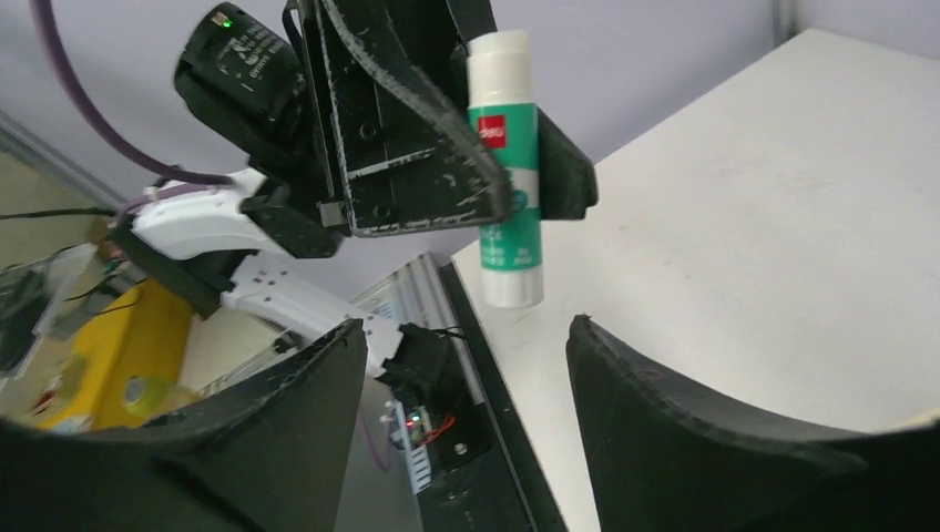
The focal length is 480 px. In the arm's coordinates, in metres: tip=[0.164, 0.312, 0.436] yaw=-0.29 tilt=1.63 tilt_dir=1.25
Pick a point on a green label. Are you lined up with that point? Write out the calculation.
Green label: pixel (503, 124)
Spot straight below the gripper: below the picture
Error right in the picture ≈ 0.034 m
Error up in the picture ≈ 0.033 m
Picture right, in the arm's axes = (cos(yaw), sin(yaw)) = (cos(-0.29), sin(-0.29)) = (0.958, -0.286)
Picture up, in the arm's axes = (-sin(yaw), cos(yaw)) = (0.286, 0.958)
Move = error right · picture right + error up · picture up = 0.034 · (0.958, -0.286) + 0.033 · (0.286, 0.958) = (0.042, 0.022) m
Goal = tip + move = (0.164, 0.312) + (0.042, 0.022) = (0.206, 0.334) m
Length of the move = √(0.042² + 0.022²) = 0.047 m
Lined up (within 0.02 m)? 0.047 ≥ 0.02, so no
